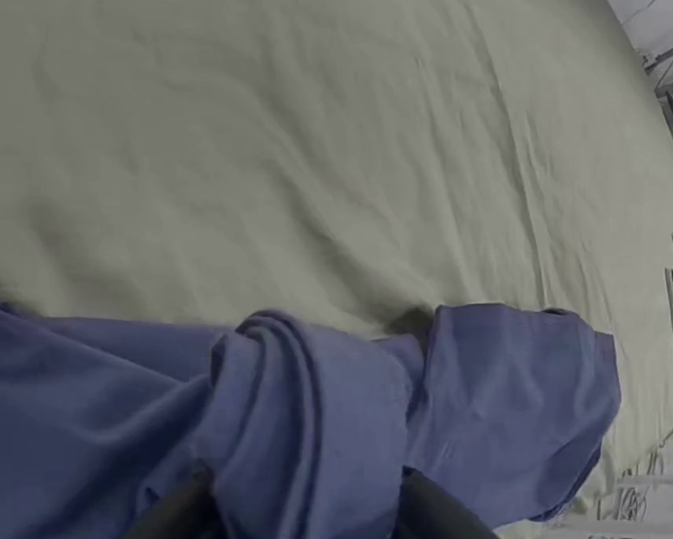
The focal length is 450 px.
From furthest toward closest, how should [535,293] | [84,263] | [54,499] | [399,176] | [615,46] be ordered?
[615,46] > [535,293] > [399,176] > [84,263] > [54,499]

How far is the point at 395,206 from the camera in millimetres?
256

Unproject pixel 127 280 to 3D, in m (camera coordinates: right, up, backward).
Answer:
(-0.081, -0.005, -0.161)

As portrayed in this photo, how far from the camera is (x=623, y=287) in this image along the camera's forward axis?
44.4 cm

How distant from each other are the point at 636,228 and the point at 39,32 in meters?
0.654

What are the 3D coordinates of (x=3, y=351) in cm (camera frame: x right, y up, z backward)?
(-9.5, -2.4, -10.3)

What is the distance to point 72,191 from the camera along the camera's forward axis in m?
0.155

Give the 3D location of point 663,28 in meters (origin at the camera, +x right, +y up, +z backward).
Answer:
(1.695, 1.208, -1.671)

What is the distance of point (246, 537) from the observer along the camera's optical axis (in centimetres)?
7.2

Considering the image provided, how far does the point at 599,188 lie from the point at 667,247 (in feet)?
0.965

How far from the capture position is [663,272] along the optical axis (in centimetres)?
56.6

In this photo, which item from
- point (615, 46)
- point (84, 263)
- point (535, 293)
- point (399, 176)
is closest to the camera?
point (84, 263)

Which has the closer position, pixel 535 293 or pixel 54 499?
pixel 54 499

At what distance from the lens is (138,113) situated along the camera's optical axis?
0.178m

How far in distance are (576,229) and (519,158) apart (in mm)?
102

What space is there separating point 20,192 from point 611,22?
1.282 metres

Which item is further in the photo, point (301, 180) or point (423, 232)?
point (423, 232)

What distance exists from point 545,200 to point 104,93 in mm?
350

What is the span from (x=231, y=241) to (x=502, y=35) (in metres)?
0.386

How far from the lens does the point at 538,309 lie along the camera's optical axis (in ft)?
1.059

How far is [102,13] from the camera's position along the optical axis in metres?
0.174

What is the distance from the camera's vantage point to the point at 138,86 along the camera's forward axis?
18.0 cm

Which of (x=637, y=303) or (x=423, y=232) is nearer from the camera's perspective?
(x=423, y=232)
